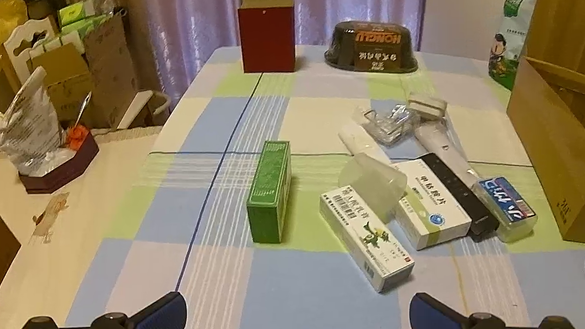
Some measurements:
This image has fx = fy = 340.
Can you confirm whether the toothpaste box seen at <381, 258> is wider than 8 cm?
Nope
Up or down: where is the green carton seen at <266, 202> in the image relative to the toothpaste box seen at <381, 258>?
Up
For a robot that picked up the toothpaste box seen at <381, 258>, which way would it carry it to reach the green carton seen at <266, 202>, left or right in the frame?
Left
